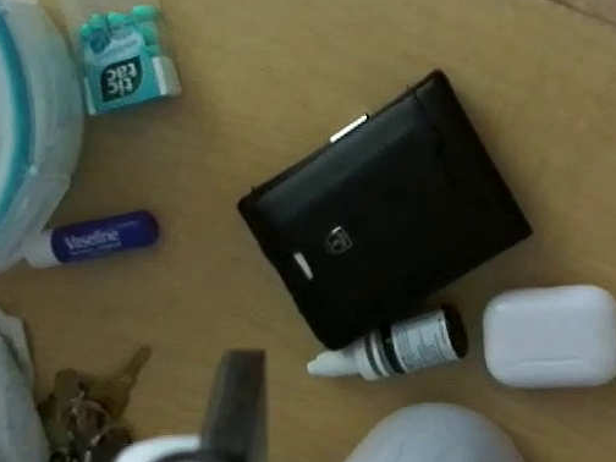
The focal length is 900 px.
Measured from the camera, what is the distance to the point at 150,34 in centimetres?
43.5

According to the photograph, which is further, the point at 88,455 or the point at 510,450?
the point at 88,455

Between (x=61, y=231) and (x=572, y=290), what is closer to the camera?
(x=572, y=290)

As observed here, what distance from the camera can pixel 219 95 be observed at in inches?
17.13

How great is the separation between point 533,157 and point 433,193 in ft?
0.163

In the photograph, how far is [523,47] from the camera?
391 millimetres

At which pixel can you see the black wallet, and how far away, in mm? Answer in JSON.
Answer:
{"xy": [388, 207], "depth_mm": 391}

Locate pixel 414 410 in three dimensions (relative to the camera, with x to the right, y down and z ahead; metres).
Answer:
(0.050, 0.084, 0.413)

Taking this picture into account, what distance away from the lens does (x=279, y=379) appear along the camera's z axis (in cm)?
44.8

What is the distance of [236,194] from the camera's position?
0.440 meters

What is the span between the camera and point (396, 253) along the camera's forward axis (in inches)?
15.44

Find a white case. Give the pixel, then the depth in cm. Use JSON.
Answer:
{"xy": [554, 335], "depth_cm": 38.2}

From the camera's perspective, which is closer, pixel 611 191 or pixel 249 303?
pixel 611 191

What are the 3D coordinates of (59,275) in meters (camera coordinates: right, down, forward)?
(-0.131, 0.024, 0.476)

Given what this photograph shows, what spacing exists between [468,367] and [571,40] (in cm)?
15.3

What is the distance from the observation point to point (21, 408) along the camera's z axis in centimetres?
47.5

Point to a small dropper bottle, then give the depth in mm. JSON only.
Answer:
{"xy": [408, 342], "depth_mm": 401}

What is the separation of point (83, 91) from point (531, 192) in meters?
0.217

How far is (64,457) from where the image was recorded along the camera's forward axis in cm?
48.1
